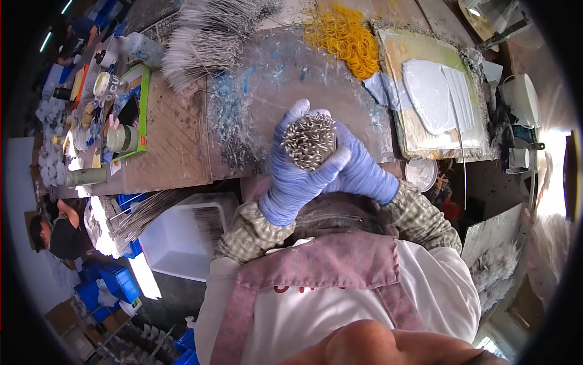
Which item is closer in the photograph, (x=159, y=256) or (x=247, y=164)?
(x=247, y=164)

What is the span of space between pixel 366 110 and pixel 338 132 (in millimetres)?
196

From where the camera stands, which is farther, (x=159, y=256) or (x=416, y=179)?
(x=159, y=256)

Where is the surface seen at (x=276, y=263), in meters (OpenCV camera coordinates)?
(-0.024, 0.131, 0.264)

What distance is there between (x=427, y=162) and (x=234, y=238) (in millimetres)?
859

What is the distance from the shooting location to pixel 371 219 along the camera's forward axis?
16.30 inches

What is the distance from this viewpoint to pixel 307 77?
0.401m

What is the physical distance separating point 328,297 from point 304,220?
0.685ft

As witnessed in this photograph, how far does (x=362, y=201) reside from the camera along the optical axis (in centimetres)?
47.0

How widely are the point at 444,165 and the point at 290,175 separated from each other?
41.26 inches

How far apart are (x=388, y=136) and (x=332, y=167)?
277 mm

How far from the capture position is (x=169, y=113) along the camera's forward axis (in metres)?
0.425

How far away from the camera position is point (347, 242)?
0.280 meters

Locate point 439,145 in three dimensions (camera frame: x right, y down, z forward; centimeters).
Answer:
(38.1, -8.3, 36.9)

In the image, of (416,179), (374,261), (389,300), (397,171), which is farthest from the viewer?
(416,179)

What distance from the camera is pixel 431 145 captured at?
372 mm

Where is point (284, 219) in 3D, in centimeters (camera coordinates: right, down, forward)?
(-1.2, 6.3, 27.5)

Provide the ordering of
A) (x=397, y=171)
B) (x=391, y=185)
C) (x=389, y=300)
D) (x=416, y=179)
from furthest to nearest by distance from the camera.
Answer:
(x=416, y=179), (x=397, y=171), (x=391, y=185), (x=389, y=300)

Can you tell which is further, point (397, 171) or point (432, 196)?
point (432, 196)

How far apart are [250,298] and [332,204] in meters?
0.289

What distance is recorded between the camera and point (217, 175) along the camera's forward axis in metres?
0.439

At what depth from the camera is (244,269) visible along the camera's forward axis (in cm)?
27.0

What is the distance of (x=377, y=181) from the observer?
289 millimetres
